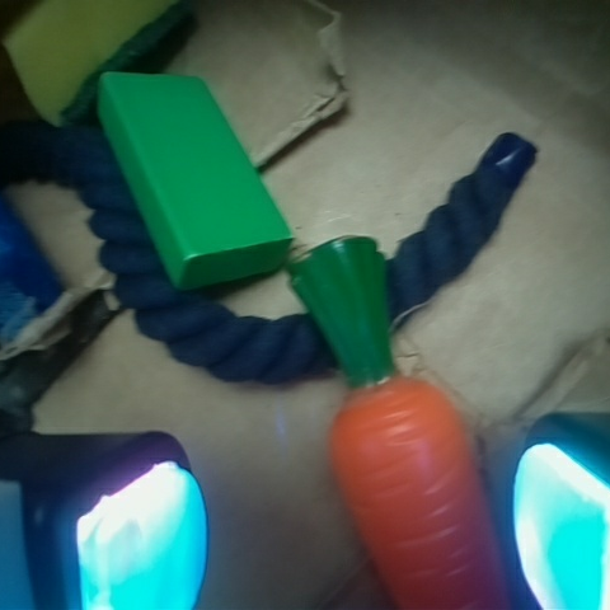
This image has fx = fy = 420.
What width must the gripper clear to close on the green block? 0.031 meters
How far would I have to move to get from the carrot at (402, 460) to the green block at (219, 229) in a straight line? 0.064 meters
